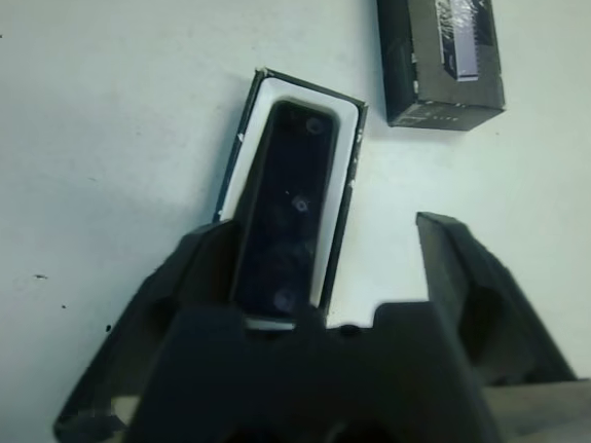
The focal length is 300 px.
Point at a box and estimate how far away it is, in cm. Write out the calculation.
Position in the image: (437, 29)
Endpoints: (381, 54), (497, 44)
Span in the image = √((497 - 381)² + (54 - 44)²) = 116 px
True span ≈ 6.0 cm
Distance = focal length × true span / span in the image = 300 × 6.0 / 116 = 15.5 cm
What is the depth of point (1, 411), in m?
0.109
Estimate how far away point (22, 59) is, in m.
0.120
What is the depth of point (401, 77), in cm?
15.2
